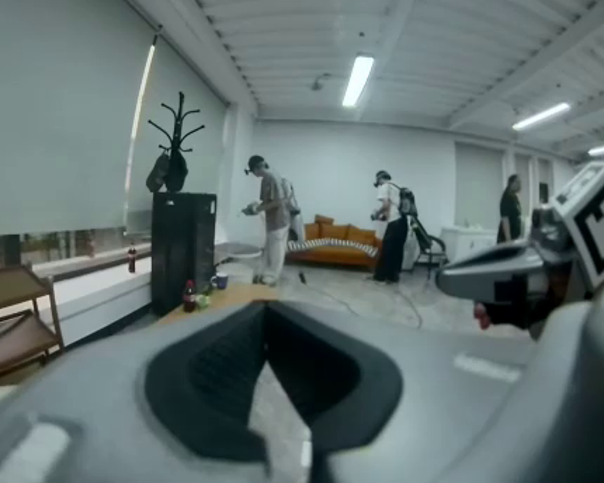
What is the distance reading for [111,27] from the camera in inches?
22.48

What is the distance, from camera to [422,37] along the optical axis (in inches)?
57.12

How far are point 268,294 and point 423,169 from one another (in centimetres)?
372.5

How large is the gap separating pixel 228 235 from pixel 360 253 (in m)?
2.019

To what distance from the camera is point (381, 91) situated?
8.732ft

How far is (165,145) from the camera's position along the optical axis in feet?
5.002

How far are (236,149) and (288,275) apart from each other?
77.85 inches

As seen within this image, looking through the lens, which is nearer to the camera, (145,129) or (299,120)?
(145,129)

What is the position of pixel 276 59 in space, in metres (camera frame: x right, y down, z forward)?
(-0.221, -2.178, 1.962)

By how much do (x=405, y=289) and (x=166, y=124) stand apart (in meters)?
3.378

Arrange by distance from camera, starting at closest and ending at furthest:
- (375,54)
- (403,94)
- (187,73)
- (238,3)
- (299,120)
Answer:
(238,3), (187,73), (375,54), (403,94), (299,120)

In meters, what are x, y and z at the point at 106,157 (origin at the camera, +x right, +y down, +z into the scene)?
(-1.297, -0.507, 0.958)

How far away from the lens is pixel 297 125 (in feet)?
11.601

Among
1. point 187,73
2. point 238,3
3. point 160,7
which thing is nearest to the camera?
point 160,7

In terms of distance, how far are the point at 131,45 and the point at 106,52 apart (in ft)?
0.886

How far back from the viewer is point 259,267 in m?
2.657

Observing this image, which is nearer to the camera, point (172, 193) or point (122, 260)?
point (172, 193)

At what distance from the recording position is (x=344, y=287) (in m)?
2.799

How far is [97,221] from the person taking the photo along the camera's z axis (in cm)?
101.4

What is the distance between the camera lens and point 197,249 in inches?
56.77

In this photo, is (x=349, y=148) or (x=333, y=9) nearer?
(x=333, y=9)

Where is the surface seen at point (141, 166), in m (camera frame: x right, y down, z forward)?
(-1.277, -0.562, 1.305)

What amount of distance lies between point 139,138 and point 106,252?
0.967 m
